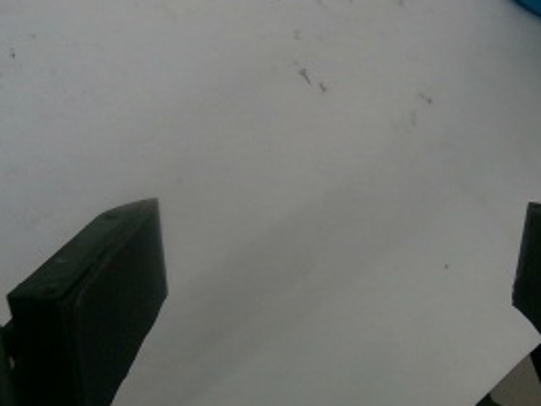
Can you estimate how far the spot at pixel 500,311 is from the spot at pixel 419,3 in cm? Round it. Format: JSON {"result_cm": 15}
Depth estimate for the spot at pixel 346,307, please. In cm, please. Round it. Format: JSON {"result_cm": 19}
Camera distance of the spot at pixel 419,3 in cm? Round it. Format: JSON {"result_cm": 22}
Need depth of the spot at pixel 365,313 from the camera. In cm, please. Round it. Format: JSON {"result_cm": 19}
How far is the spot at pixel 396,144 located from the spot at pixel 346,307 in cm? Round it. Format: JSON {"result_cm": 8}
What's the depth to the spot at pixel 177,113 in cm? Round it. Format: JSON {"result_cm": 20}
